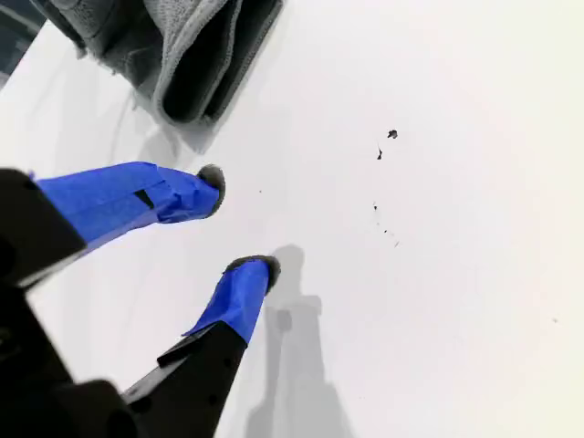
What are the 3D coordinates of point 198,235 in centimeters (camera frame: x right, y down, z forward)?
(-4.5, 0.8, 19.2)

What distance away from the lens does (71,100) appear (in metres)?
0.365

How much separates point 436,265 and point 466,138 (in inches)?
1.52

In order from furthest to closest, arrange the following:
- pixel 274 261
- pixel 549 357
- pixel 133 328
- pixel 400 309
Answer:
pixel 133 328 → pixel 274 261 → pixel 400 309 → pixel 549 357

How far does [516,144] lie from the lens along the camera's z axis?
112 mm

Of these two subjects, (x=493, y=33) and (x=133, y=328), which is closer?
(x=493, y=33)

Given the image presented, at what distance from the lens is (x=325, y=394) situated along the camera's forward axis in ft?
0.421

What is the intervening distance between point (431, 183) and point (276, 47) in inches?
4.40

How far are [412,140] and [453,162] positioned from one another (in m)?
0.017

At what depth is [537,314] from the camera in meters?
0.099

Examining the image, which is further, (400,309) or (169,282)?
(169,282)

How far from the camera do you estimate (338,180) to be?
14.8 centimetres

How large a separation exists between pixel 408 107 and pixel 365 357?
0.268 ft

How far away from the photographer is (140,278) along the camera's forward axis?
210mm

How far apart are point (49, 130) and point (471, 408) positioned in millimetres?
409

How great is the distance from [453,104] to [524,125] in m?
0.023

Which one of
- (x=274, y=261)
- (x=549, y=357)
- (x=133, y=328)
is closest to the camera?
(x=549, y=357)

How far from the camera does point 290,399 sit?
0.136 meters

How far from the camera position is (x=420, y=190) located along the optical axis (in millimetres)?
127

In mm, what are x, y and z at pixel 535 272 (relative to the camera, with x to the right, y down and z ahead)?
(58, 13, 101)

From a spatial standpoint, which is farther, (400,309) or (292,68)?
(292,68)

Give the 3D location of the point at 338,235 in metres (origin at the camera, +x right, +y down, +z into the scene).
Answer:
(0.015, 0.006, 0.141)

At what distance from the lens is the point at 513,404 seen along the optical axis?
9.7 centimetres
